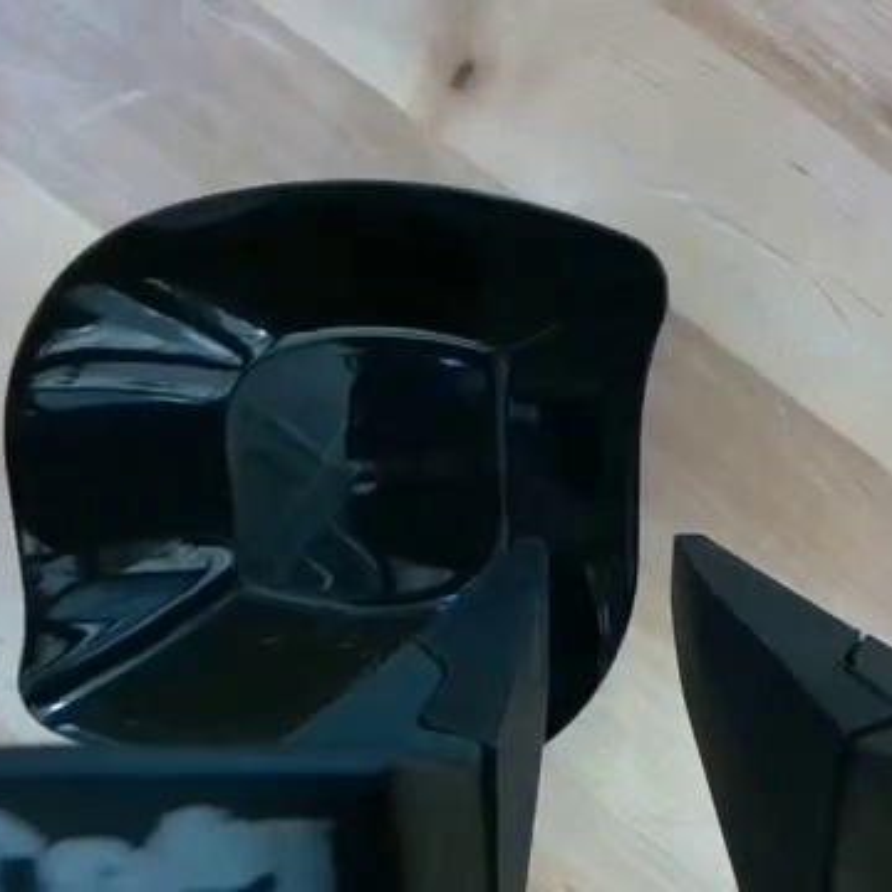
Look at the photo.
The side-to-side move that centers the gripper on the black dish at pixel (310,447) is 1.8 inches left.
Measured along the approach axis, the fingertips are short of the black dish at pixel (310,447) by 0.5 inches.
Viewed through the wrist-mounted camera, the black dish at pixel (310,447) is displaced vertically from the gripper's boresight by 0.6 inches up.
